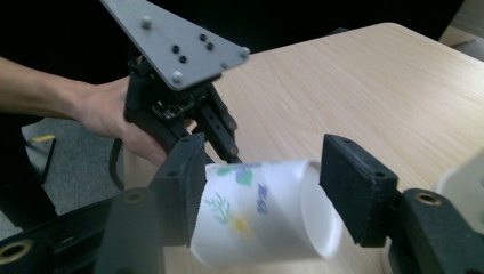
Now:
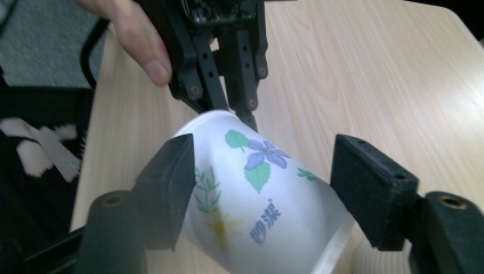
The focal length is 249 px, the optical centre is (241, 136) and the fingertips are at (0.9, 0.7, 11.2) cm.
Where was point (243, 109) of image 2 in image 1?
[229, 156]
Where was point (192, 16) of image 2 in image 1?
[164, 116]
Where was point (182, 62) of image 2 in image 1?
[168, 146]
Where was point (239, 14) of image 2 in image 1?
[195, 99]
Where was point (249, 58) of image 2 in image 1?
[217, 122]
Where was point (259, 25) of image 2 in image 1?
[215, 98]
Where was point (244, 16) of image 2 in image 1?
[199, 98]
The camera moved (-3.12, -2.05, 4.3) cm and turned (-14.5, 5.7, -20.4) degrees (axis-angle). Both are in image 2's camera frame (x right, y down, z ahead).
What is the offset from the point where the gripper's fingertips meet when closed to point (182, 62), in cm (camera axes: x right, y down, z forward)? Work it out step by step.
Same point in image 1: (168, 146)
Lens distortion: small
With the camera's turn undone = (168, 146) rotated by (14.5, -5.7, 20.4) degrees = (150, 50)
Parallax in x = 150 - 182 = -32 px
Pixels from centre = 150 - 241 = -91 px
Depth = (focal length * move right - pixels from centre * move ahead) / parallax = (249 * (-3.12) - (-91) * 4.3) / (-32) = (-776.88 - (-391.3)) / (-32) = -385.58 / (-32) = 12.0 cm
Right of the camera = (x - centre x) * depth / focal length = (182 - 241) * 12.0 / 249 = -2.8 cm
Down from the camera = (y - centre y) * depth / focal length = (62 - 136) * 12.0 / 249 = -3.6 cm
From the fingertips = (right, down, depth) - fingertips = (-2.8, -3.6, 12.0) - (0.9, 0.7, 11.2) = (-3.7, -4.3, 0.8) cm
Between the fingers? no
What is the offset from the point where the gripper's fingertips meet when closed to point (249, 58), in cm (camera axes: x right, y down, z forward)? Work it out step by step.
Same point in image 1: (217, 122)
Lens distortion: small
With the camera's turn undone = (217, 122) rotated by (14.5, -5.7, 20.4) degrees = (209, 44)
Parallax in x = 209 - 249 = -40 px
Pixels from centre = 209 - 241 = -32 px
Depth = (focal length * move right - pixels from centre * move ahead) / parallax = (249 * (-3.12) - (-32) * 4.3) / (-40) = (-776.88 - (-137.6)) / (-40) = -639.28 / (-40) = 16.0 cm
Right of the camera = (x - centre x) * depth / focal length = (249 - 241) * 16.0 / 249 = 0.5 cm
Down from the camera = (y - centre y) * depth / focal length = (58 - 136) * 16.0 / 249 = -5.0 cm
From the fingertips = (right, down, depth) - fingertips = (0.5, -5.0, 16.0) - (0.9, 0.7, 11.2) = (-0.4, -5.7, 4.8) cm
Between the fingers? no
